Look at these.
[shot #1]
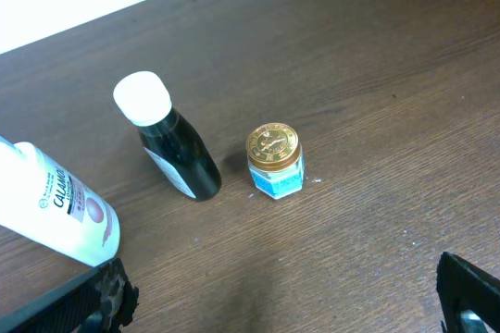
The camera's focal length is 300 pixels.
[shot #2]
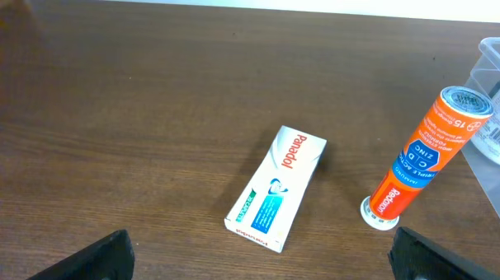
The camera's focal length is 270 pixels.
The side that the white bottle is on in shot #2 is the right.
